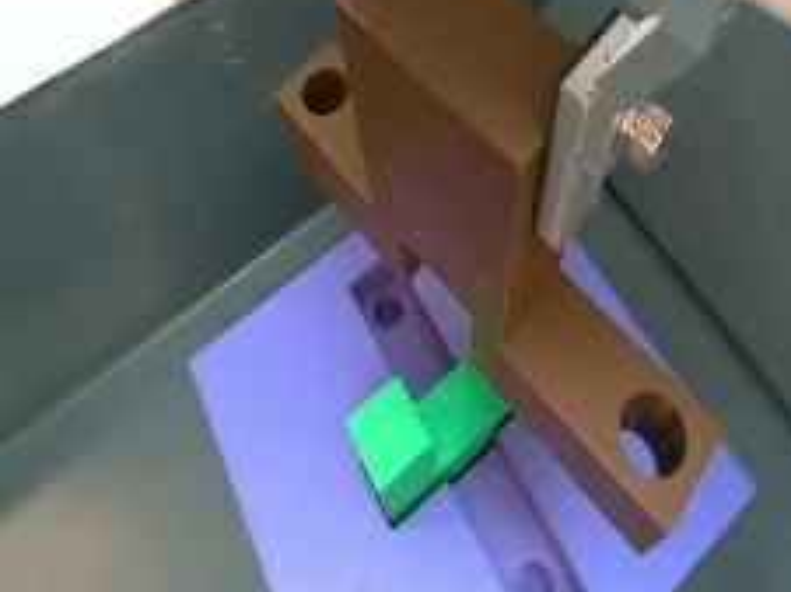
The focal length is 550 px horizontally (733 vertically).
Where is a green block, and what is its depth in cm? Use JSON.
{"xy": [393, 443], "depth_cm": 24.9}
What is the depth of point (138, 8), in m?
0.358
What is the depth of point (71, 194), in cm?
31.7
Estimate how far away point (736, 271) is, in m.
0.367
